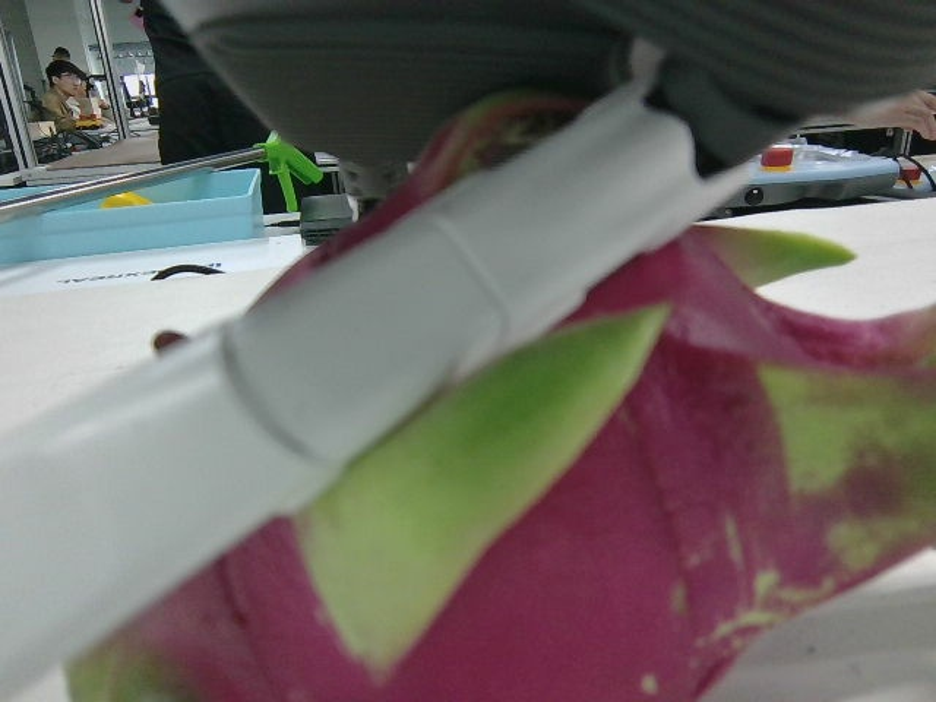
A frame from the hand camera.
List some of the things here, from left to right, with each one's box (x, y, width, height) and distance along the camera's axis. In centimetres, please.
light blue plastic bin: [0, 168, 263, 97]; 62.5 cm
pink dragon fruit: [70, 94, 866, 608]; 7.9 cm

